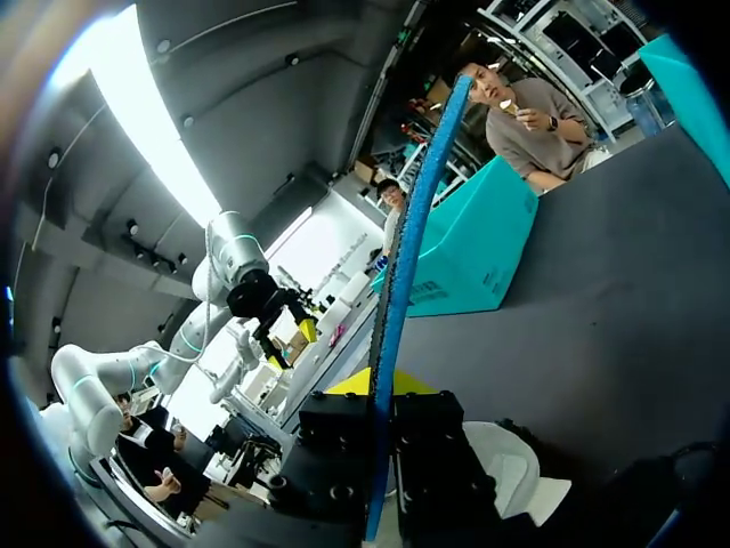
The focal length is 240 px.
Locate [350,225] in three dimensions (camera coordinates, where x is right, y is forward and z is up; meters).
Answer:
(-0.689, 4.991, 1.187)

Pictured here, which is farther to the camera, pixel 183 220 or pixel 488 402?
pixel 183 220

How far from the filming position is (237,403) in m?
1.474

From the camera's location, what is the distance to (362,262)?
4666 millimetres

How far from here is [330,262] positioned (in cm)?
474.6

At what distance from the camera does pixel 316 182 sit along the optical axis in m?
4.921

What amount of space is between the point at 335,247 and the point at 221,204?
2.442 metres

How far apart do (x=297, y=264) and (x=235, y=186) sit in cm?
198.9

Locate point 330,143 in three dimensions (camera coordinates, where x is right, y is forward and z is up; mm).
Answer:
(-1046, 4104, 2726)

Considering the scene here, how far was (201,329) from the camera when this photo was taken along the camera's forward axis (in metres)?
0.496

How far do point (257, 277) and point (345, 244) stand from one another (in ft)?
14.976

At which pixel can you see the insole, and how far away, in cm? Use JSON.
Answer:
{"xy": [416, 240], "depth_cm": 7.7}

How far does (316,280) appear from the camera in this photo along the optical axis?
4.610 m

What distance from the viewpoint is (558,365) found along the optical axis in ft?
0.594

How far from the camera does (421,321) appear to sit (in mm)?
572

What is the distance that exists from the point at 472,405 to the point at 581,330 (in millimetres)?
153

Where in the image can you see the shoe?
(508, 458)

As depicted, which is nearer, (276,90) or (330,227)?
(276,90)

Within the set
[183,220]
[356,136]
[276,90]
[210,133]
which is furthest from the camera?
[356,136]
